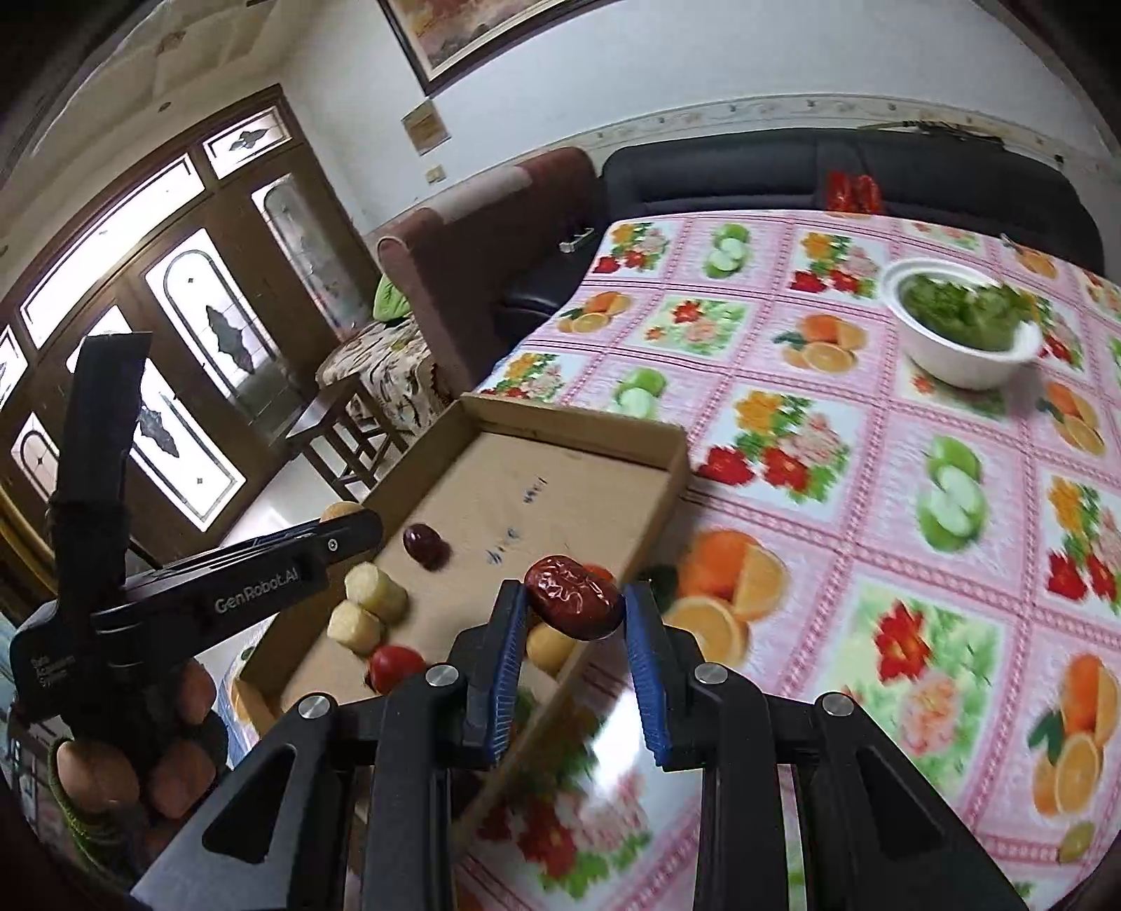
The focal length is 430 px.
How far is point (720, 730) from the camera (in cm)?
6.1
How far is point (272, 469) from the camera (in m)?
2.55
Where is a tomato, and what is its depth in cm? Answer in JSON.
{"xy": [395, 664], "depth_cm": 20.4}
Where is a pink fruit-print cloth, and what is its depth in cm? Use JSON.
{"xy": [876, 532], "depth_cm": 19.2}
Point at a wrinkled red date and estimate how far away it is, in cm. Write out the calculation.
Location: (573, 606)
Edges: (560, 633), (584, 565)
Size in pixels = sqrt((584 - 560)^2 + (633 - 565)^2) = 72 px
Real size: about 2.0 cm
Distance = focal length * real size / size in pixels = 430 * 2.0 / 72 = 11.9 cm
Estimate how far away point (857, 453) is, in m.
0.23
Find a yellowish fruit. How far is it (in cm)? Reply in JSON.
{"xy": [549, 645], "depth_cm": 19.5}
